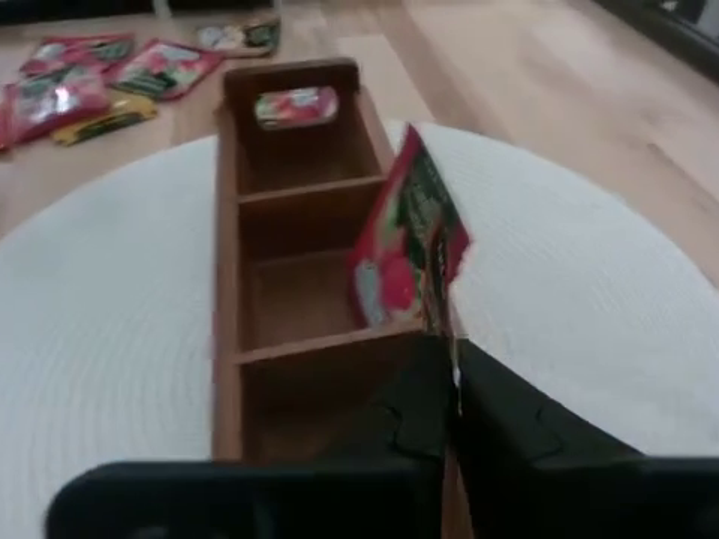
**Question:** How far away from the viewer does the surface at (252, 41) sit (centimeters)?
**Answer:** 41.1 centimeters

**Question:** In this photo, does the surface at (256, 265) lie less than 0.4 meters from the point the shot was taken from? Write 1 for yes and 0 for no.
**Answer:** 1

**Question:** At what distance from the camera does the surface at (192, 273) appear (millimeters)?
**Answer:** 234 millimeters

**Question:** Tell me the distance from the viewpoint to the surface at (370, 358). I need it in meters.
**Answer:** 0.153 meters

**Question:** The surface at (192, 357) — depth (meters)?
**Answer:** 0.199 meters

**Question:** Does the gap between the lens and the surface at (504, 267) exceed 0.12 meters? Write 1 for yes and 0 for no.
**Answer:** 1

